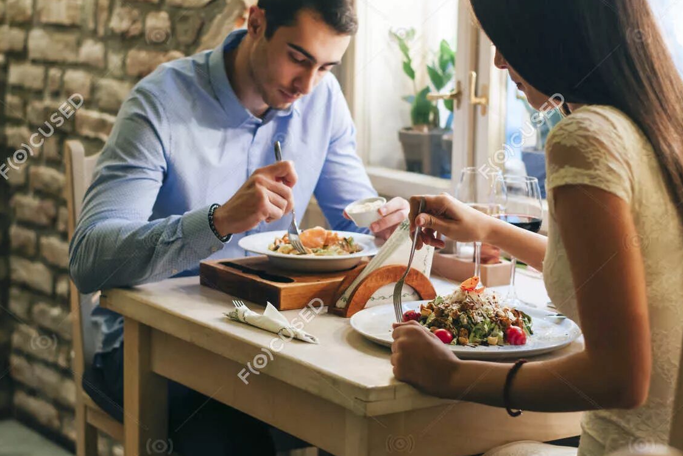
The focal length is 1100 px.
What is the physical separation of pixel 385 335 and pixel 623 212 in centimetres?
44

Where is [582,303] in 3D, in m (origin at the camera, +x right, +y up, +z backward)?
(0.28, -0.09, -1.28)

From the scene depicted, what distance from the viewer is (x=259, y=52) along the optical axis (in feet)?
7.28

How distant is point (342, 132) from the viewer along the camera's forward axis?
255cm

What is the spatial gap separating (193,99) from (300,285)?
1.93ft

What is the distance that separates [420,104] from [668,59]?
1449mm

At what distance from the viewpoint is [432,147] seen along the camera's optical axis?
2839 mm

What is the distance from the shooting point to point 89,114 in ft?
10.9

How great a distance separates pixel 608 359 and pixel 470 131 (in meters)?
1.42

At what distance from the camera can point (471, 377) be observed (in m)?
1.41

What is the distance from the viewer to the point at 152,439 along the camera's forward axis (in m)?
1.98

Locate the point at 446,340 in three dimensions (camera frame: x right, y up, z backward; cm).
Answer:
(14, -15, -152)

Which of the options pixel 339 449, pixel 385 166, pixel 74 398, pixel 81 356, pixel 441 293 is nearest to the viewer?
pixel 339 449

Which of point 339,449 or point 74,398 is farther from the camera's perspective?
point 74,398

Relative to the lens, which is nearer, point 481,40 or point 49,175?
point 481,40

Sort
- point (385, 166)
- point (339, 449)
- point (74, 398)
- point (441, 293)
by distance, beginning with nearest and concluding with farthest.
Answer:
point (339, 449), point (441, 293), point (385, 166), point (74, 398)

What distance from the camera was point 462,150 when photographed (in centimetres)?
267

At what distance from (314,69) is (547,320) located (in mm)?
785

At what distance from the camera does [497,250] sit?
2.04 metres

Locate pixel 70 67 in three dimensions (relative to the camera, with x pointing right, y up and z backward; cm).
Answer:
(-84, 50, -343)

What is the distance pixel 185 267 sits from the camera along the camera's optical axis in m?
1.91

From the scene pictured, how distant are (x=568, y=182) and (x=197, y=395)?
3.25 ft

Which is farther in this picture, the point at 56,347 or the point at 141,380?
the point at 56,347
